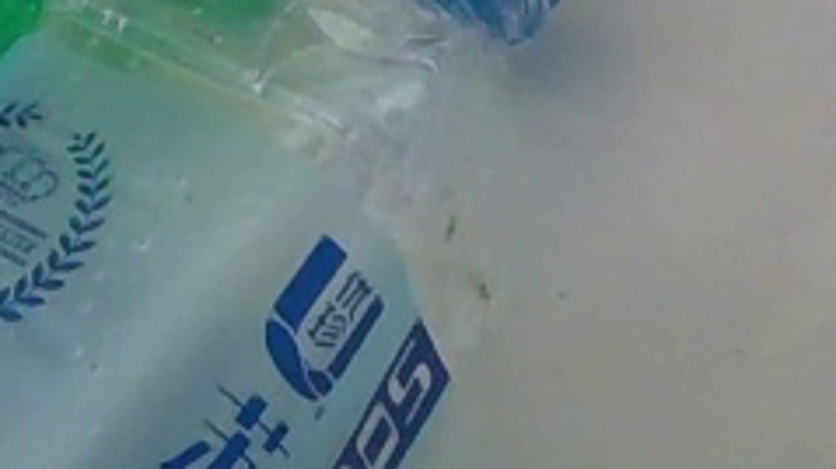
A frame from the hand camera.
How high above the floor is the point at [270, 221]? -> Its height is 5.4 cm.
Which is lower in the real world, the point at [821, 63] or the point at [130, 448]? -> It's the point at [821, 63].
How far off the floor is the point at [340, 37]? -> Its height is 4.8 cm.
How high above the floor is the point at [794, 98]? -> It's 0.0 cm up.
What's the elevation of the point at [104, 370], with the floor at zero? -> It's 5.6 cm up.
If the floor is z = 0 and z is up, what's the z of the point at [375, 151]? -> It's 4.7 cm up.
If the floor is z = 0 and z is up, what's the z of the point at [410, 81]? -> Its height is 4.2 cm.
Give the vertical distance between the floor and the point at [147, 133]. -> It's 5.8 cm up.
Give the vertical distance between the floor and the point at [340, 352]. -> It's 4.2 cm up.
